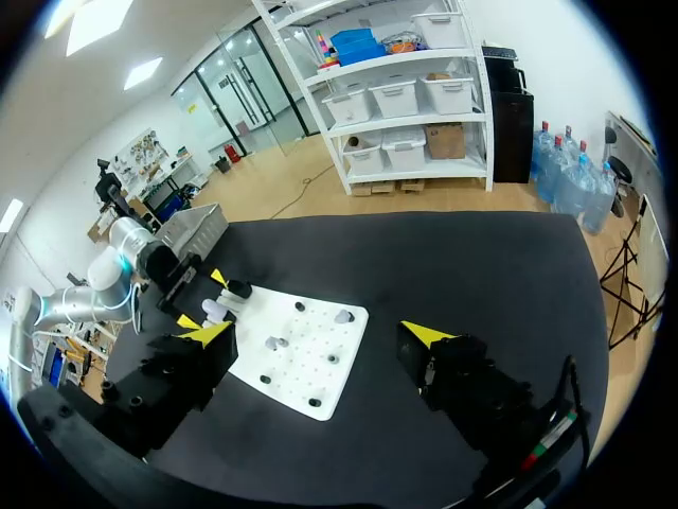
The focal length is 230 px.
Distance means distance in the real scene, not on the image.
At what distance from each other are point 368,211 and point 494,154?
1.064 metres

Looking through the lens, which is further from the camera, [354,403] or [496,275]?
[496,275]

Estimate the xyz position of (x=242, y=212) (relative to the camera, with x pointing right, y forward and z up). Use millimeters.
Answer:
(-946, 2420, 394)

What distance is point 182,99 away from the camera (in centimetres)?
307.6

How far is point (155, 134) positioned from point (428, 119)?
450.3 centimetres

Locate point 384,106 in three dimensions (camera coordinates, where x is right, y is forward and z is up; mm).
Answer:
(372, 1179, 887)

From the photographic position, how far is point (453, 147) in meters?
1.319

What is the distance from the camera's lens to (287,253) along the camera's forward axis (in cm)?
43.3

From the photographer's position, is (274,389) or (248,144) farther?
(248,144)

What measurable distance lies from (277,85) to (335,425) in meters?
3.874

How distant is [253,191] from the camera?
268.2cm

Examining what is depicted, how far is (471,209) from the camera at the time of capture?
4.081 ft

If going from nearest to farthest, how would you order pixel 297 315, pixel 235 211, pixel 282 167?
pixel 297 315 → pixel 235 211 → pixel 282 167

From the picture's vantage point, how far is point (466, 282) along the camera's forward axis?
25.4 cm

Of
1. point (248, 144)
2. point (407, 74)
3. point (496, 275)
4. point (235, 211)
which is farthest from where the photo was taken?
point (248, 144)

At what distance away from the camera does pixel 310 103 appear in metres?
1.296

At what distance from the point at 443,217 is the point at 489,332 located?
209 mm

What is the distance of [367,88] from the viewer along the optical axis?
1.179 metres

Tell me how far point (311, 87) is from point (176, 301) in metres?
1.554

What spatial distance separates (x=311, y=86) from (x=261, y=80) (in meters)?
2.273

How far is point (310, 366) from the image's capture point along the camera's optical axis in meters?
0.259

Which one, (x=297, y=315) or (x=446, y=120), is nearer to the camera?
(x=297, y=315)

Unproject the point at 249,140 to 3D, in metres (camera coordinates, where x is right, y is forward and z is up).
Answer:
(-1.451, 3.793, 2.050)
